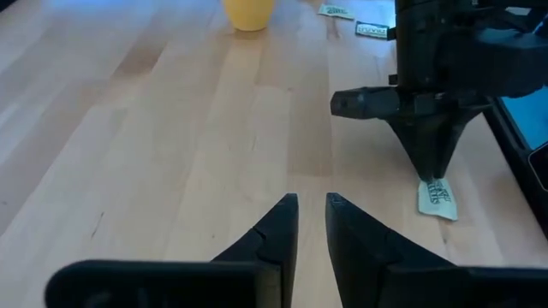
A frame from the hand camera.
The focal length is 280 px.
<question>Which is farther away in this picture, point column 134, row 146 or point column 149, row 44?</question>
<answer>Point column 149, row 44.</answer>
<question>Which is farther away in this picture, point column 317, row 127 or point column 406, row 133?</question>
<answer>Point column 317, row 127.</answer>
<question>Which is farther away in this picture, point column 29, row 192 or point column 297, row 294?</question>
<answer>Point column 29, row 192.</answer>
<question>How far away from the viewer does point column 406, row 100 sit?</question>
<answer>23 cm.</answer>
